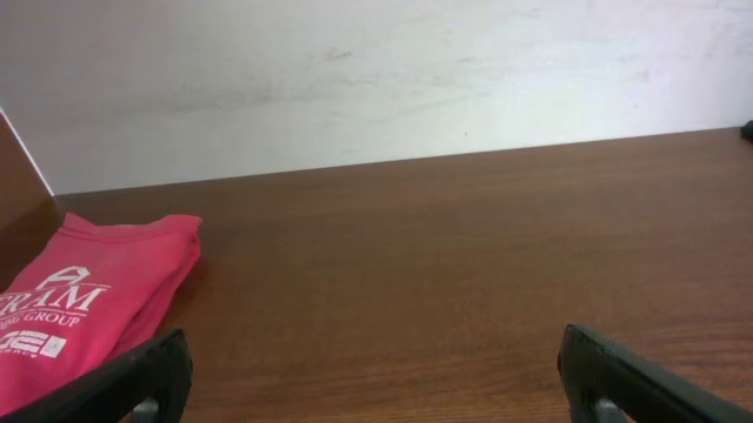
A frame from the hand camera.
TCP lateral offset to the cloth at (85, 303): Left 24 cm.
fingertip approach distance the cloth at (85, 303): 17 cm.
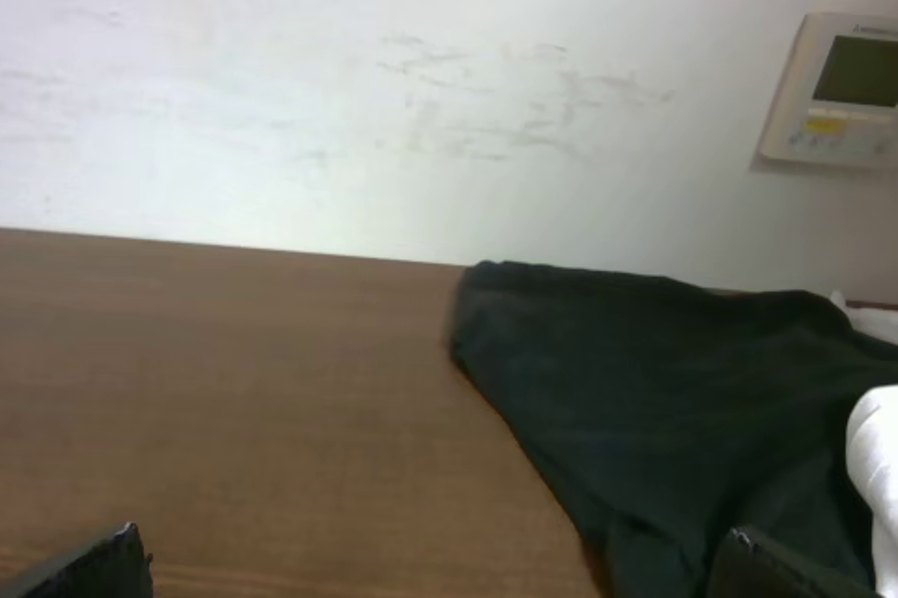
TCP lateral offset to the cloth at (673, 391): Right 18 cm.
fingertip approach distance the cloth at (673, 391): 31 cm.
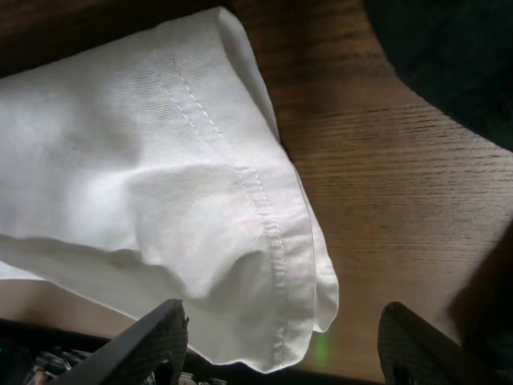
TCP lateral offset to the cloth at (125, 196): Left 7 cm.
fingertip approach distance the cloth at (125, 196): 6 cm.
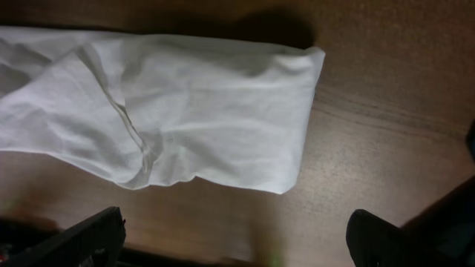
TCP lateral offset to the cloth at (160, 110): Left 7 cm.
fingertip approach distance the cloth at (160, 110): 14 cm.
